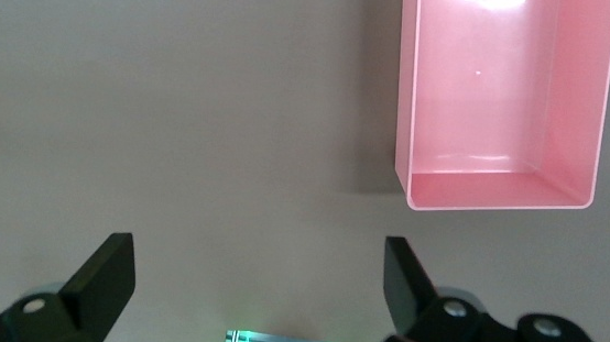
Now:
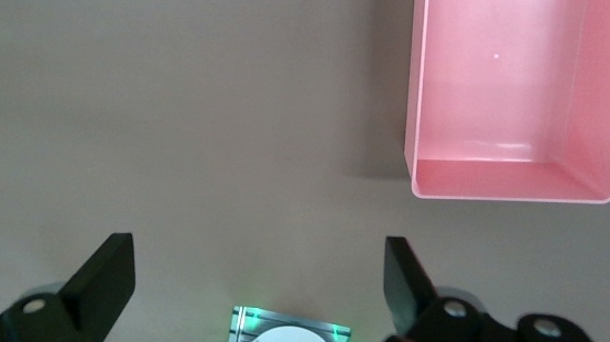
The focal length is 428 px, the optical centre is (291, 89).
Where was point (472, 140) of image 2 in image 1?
[459, 153]
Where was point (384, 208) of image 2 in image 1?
[377, 223]
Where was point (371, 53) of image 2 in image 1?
[362, 71]
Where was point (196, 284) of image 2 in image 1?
[188, 309]
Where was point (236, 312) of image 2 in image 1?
[229, 337]
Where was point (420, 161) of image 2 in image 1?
[414, 174]
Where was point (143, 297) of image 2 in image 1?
[132, 326]
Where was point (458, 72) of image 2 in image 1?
[444, 88]
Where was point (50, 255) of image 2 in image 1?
[31, 287]
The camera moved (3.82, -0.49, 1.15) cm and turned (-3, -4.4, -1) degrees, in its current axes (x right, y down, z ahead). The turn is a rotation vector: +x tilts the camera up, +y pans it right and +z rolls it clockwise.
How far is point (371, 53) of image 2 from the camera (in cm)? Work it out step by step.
Same point in image 1: (362, 71)
Lens distortion: small
Corrected for the turn = (362, 71) rotated by (3, 4.4, 1) degrees = (397, 50)
Shift in x = 397 - 371 = 26 px
Pixels from centre = 397 - 291 = 106 px
Depth = (focal length × move right - pixels from centre × move ahead) / shift = (428 × 3.82 - 106 × 1.15) / 26 = (1634.96 - 121.9) / 26 = 1513.06 / 26 = 58.2 cm
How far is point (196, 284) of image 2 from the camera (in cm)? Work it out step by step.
Same point in image 1: (188, 309)
Lens distortion: small
Corrected for the turn = (188, 309) rotated by (3, 4.4, 1) degrees = (221, 277)
Shift in x = 221 - 196 = 25 px
Pixels from centre = 221 - 291 = -70 px
Depth = (focal length × move right - pixels from centre × move ahead) / shift = (428 × 3.82 - (-70) × 1.15) / 25 = (1634.96 - (-80.5)) / 25 = 1715.46 / 25 = 68.6 cm
